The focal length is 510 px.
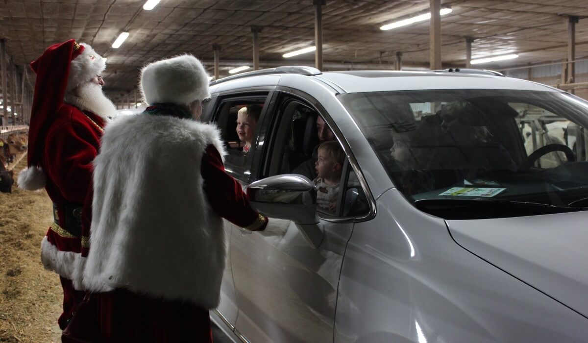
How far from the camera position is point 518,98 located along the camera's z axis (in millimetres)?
2254

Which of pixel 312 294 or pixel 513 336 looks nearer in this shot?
pixel 513 336

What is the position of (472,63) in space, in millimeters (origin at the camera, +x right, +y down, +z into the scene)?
(9865, -5941, 28250)

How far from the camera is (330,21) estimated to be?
1573 centimetres

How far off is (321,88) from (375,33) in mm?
16926

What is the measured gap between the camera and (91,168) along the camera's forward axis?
2.43 metres

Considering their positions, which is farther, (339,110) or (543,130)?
(543,130)

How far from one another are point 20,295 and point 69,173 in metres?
2.70

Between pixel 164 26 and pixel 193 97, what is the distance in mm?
14810

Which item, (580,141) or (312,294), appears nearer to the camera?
(312,294)

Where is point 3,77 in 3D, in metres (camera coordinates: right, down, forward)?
(-9.53, -3.09, 16.78)

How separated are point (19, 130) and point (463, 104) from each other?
13960mm

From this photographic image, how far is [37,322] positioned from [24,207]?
4.75 meters

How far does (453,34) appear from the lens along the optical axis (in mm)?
18969

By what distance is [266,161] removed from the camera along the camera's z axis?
2.43m

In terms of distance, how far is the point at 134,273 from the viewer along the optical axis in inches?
71.9

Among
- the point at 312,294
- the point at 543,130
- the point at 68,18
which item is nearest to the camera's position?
the point at 312,294

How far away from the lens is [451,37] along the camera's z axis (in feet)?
65.4

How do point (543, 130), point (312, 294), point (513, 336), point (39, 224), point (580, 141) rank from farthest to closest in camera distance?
point (39, 224) → point (543, 130) → point (580, 141) → point (312, 294) → point (513, 336)

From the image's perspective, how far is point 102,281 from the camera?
73.5 inches

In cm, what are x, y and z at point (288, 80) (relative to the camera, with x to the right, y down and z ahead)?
(-3, -43, 239)

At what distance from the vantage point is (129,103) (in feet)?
153

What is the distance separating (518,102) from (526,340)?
141cm
